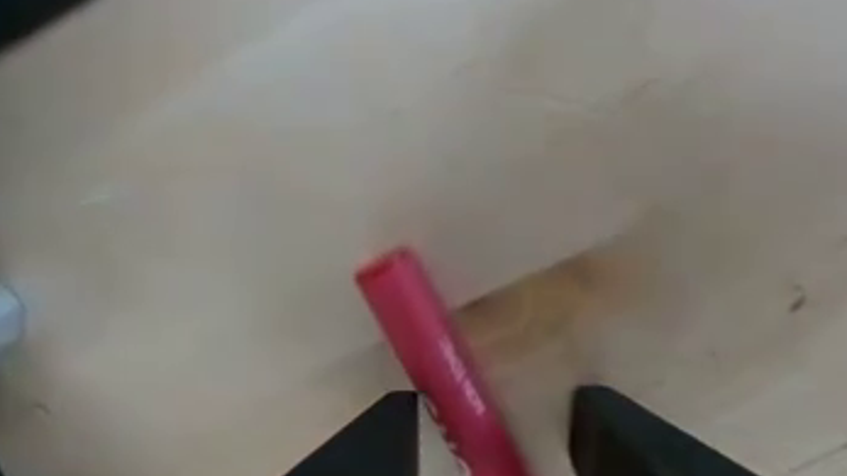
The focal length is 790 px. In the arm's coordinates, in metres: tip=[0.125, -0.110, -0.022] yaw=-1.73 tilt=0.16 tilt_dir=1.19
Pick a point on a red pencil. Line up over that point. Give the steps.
Red pencil: pixel (472, 450)
Going straight down, the gripper lands at: (505, 429)
Offset right in the picture ~ -0.004 m
Offset up in the picture ~ 0.000 m
Picture right, in the arm's axes = (cos(yaw), sin(yaw)) = (cos(-1.73), sin(-1.73)) = (-0.159, -0.987)
Picture up, in the arm's axes = (-sin(yaw), cos(yaw)) = (0.987, -0.159)
Move = offset right * picture right + offset up * picture up = -0.004 * (-0.159, -0.987) + 0.000 * (0.987, -0.159) = (0.001, 0.004) m
Goal = tip + move = (0.125, -0.110) + (0.001, 0.004) = (0.126, -0.106) m
Length of the move = sqrt(0.001**2 + 0.004**2) = 0.004 m
Already lined up (within 0.02 m)? 0.004 < 0.02, so yes
